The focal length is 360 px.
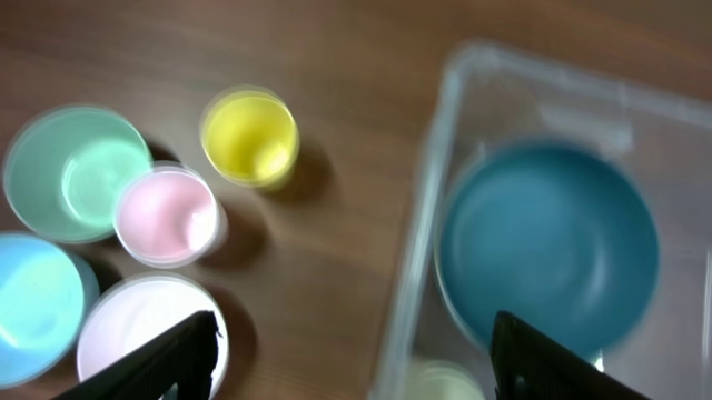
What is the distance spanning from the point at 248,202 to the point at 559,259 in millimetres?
322

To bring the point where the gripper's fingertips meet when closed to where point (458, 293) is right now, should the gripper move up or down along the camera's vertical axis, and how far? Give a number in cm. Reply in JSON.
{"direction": "down", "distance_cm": 5.7}

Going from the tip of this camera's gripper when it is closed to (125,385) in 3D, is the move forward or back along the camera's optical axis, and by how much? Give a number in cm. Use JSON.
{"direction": "back", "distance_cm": 3.6}

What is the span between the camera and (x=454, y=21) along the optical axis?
0.43 metres

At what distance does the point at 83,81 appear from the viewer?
375mm

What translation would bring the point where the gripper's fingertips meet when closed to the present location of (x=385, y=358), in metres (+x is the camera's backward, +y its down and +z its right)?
(-0.263, 0.123, 0.029)

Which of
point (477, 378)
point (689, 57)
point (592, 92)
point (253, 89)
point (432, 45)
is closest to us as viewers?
point (592, 92)

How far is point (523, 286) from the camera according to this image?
1.190 ft

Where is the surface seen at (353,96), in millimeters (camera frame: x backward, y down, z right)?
(-402, -116, -5)

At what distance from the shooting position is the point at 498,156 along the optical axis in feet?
1.09

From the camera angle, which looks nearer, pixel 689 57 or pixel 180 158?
pixel 180 158

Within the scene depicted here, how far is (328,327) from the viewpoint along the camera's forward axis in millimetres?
358

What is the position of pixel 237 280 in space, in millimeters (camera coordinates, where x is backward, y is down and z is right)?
(-357, 79, -119)

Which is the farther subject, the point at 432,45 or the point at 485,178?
the point at 432,45

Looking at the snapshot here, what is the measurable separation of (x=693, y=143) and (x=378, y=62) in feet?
1.02

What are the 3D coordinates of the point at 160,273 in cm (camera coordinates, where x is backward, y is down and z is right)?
(-35.0, 7.1, -19.2)

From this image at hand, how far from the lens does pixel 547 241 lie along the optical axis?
1.205 feet

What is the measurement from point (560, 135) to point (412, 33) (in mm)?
200

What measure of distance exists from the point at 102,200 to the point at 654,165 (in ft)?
1.85

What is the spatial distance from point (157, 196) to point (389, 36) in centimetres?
30.2

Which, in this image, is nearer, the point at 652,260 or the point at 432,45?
the point at 652,260

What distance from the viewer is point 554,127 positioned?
0.34m

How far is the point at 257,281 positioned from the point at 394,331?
0.479 feet

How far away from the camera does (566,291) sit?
358mm

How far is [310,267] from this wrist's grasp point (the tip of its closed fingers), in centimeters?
27.7

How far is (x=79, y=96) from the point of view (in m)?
0.37

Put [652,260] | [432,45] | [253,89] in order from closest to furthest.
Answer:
[652,260], [253,89], [432,45]
